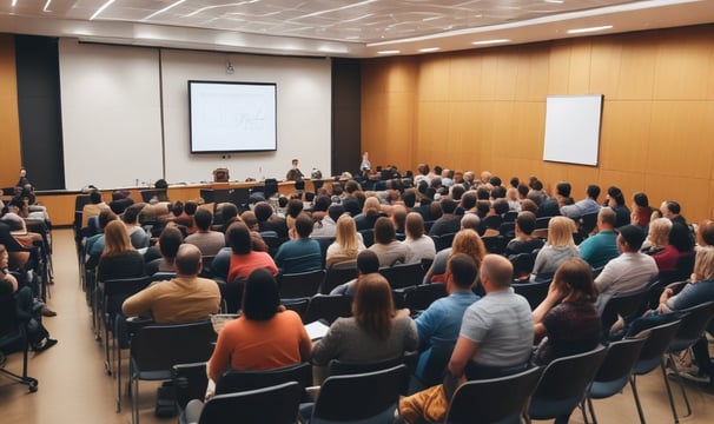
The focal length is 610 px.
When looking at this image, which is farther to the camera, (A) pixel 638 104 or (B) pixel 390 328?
(A) pixel 638 104

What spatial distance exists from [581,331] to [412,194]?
234 inches

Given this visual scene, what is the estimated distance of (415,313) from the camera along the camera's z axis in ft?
16.5

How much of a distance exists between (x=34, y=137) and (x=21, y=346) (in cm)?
957

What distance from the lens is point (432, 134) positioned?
18172mm

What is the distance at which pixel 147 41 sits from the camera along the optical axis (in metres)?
14.2

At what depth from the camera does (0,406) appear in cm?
492

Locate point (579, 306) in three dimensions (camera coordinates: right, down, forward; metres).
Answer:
(1.32, 0.56, 3.62)

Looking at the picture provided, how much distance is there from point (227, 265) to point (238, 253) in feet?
0.95

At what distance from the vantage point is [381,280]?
3320mm

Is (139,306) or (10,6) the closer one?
(139,306)

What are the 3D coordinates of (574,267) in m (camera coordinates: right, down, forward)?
(1.31, 0.34, 3.67)

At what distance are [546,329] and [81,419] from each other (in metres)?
3.54

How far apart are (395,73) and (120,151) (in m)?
8.48

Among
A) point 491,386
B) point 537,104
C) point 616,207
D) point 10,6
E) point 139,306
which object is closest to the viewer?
point 491,386

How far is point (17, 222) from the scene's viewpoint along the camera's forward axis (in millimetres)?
7652

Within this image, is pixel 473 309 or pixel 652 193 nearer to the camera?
pixel 473 309

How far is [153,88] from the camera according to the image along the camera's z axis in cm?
1531

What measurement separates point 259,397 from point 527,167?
43.3 feet

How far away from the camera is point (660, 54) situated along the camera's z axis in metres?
11.8

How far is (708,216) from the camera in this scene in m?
11.0

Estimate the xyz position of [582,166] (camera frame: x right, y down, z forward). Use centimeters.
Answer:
(498, -100, 1347)

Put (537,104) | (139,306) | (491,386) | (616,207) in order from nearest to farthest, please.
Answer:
(491,386), (139,306), (616,207), (537,104)
